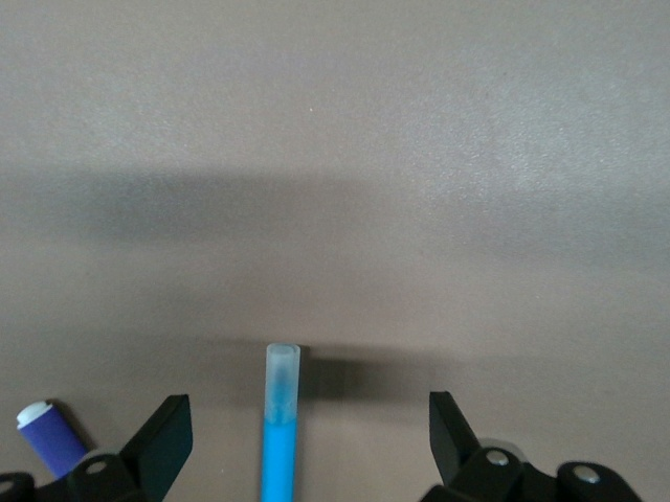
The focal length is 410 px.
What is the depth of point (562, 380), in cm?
18.8
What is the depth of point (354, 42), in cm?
16.6
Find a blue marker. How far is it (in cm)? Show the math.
Pixel: (283, 363)
Edges: (263, 422), (296, 423)
Size in pixels = √((296 − 263)² + (423 − 422)²) = 33 px
Real size ≈ 1.5 cm
Distance = focal length × real size ÷ size in pixels = 410 × 1.5 ÷ 33 = 18.6 cm
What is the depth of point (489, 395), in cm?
19.1
